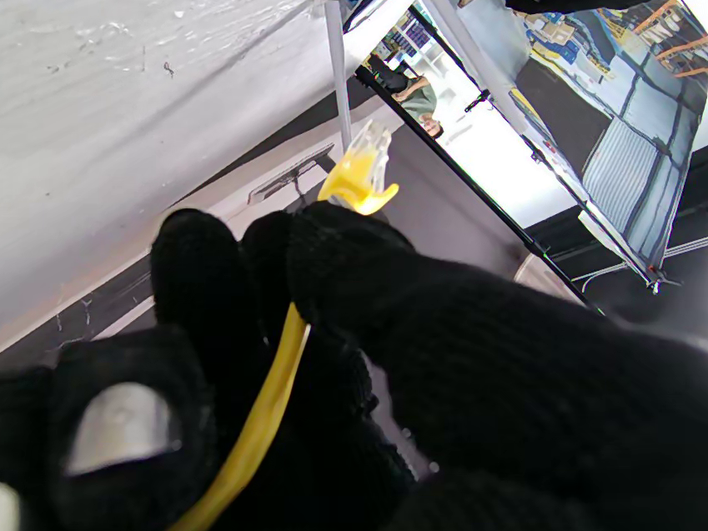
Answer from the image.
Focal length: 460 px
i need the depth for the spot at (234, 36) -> 32.2 cm
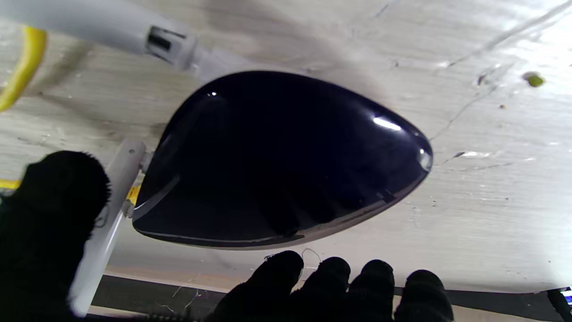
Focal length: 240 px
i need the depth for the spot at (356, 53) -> 9.0 cm
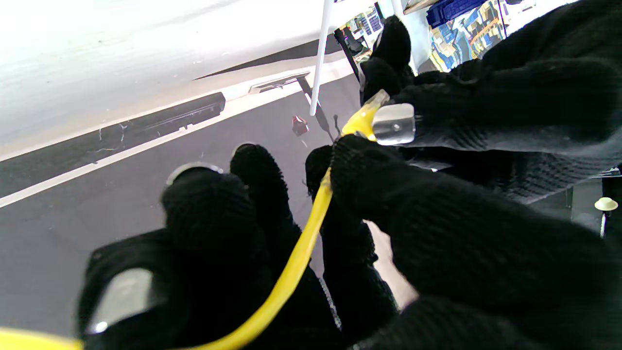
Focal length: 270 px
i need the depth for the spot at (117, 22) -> 22.9 cm
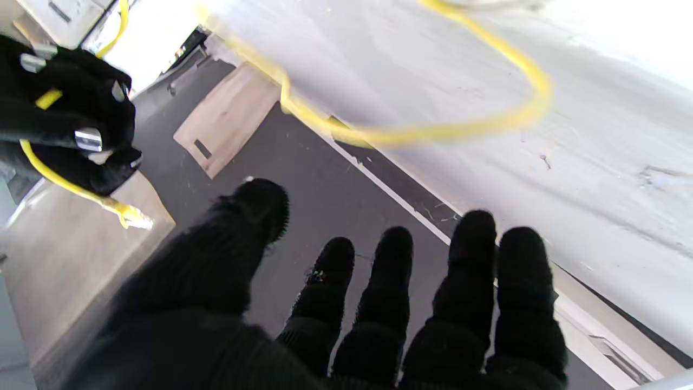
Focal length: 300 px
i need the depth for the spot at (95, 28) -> 181.8 cm
